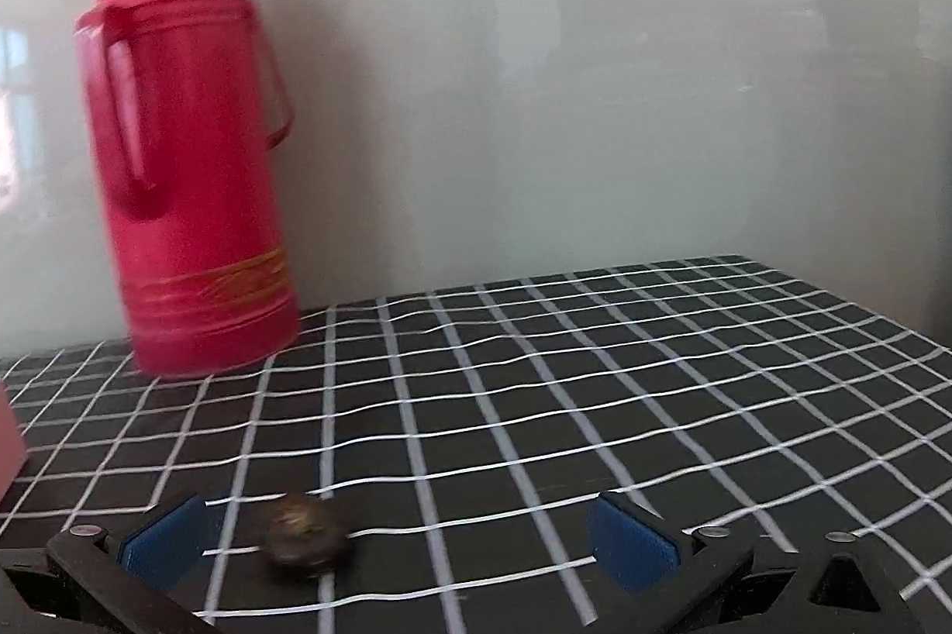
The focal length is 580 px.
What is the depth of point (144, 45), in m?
0.323
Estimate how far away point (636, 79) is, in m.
0.511
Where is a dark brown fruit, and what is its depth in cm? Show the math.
Pixel: (307, 536)
Opposite edges: (267, 524), (347, 549)
Apparent size = √((347 − 267)² + (549 − 524)²) = 84 px
Physical size ≈ 3.2 cm
Distance from the camera = focal length × physical size ÷ apparent size = 580 × 3.2 ÷ 84 = 22.1 cm
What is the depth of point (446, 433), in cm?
30.7
